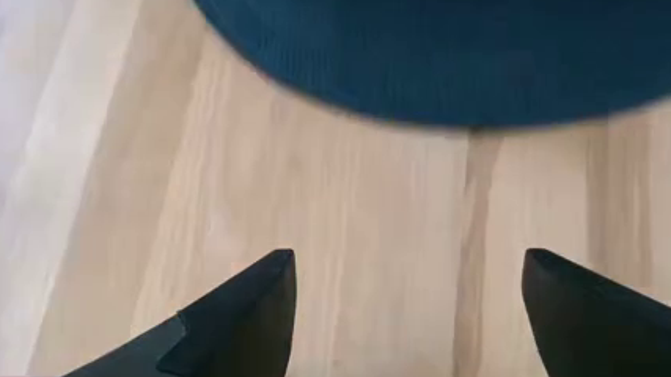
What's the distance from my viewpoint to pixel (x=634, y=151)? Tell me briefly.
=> Roughly 20 centimeters from the viewpoint.
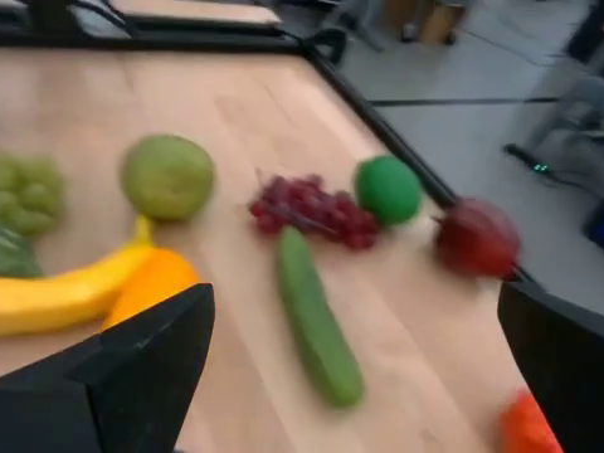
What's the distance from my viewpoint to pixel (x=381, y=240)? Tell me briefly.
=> Roughly 44 centimeters from the viewpoint.
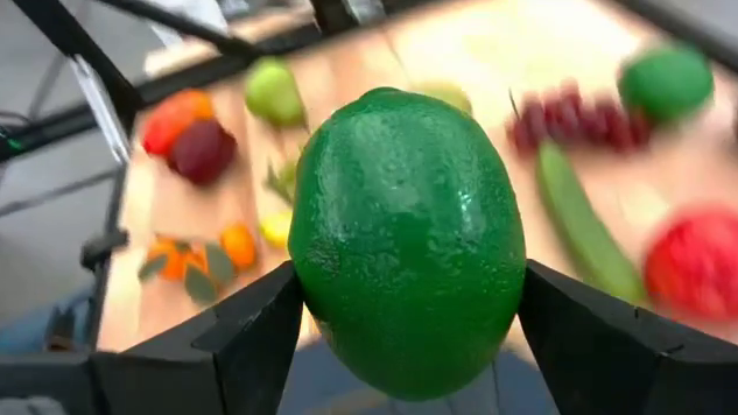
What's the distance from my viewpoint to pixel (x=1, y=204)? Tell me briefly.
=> Roughly 202 centimeters from the viewpoint.
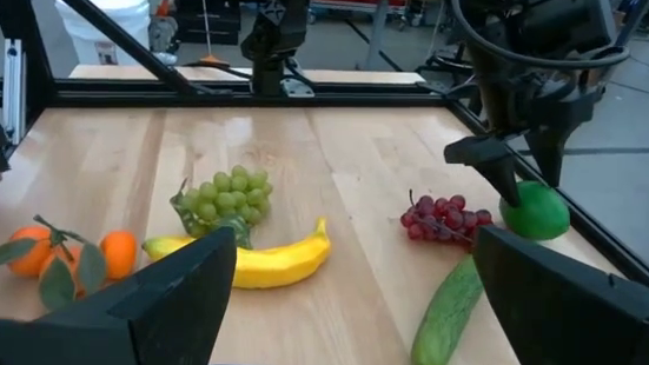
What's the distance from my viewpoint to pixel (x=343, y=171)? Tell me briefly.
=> Roughly 55 centimeters from the viewpoint.
